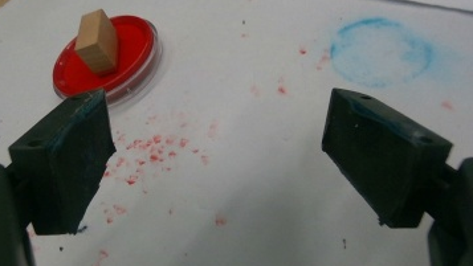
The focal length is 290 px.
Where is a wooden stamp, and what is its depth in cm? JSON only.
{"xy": [97, 41], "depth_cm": 16.4}
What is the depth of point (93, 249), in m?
0.135
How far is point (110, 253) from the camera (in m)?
0.131
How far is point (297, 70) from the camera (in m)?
0.157
